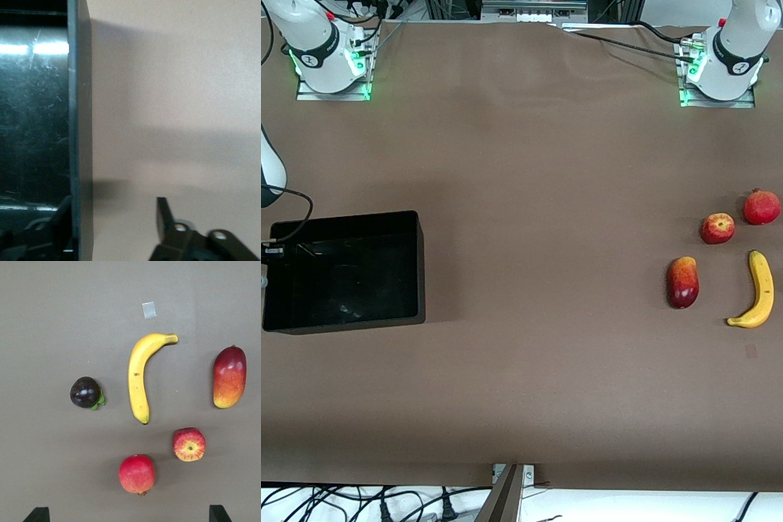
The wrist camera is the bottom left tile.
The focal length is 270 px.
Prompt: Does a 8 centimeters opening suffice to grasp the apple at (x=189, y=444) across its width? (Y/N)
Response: Y

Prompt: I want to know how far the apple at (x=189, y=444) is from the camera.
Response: 52.2 centimeters

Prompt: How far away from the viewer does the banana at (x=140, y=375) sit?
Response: 53.0 centimeters

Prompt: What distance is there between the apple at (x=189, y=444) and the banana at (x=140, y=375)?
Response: 16.4 centimeters

